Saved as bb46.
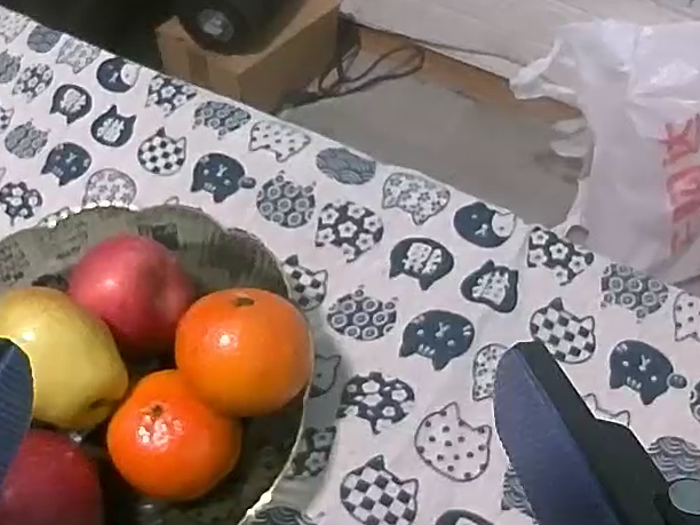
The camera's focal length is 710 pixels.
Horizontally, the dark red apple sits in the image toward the left.
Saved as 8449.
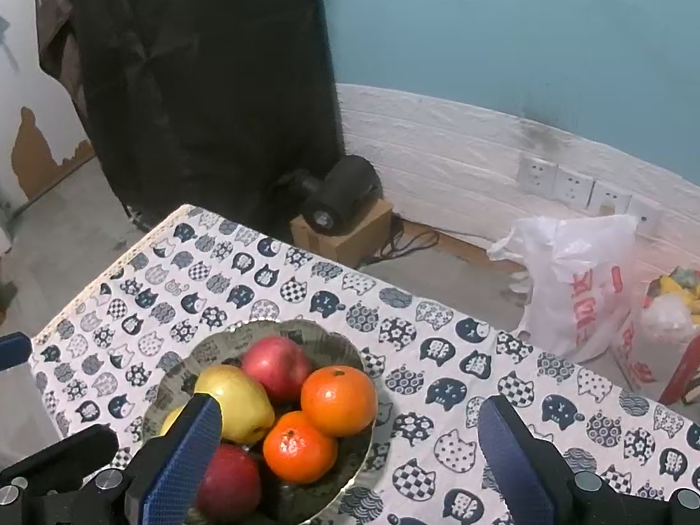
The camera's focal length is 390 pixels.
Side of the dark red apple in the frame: left.
